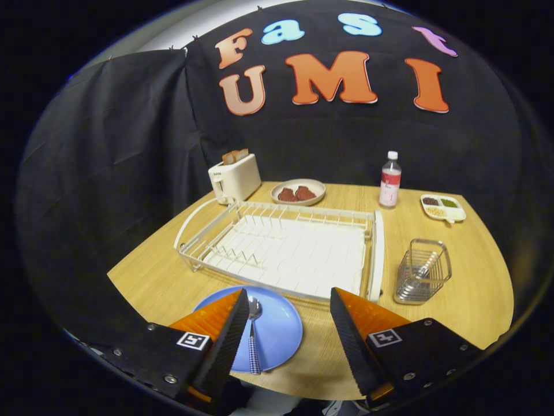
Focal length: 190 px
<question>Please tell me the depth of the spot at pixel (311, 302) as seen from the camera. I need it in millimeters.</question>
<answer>Roughly 279 millimeters</answer>
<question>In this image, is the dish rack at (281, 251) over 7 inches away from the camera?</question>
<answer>Yes</answer>
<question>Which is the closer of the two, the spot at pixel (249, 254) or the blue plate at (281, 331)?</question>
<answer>The blue plate at (281, 331)</answer>
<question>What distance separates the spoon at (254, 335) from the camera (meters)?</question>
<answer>Roughly 0.224 meters</answer>
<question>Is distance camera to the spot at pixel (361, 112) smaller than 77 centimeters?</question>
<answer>Yes</answer>
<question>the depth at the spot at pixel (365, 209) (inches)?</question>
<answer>Roughly 20.9 inches</answer>
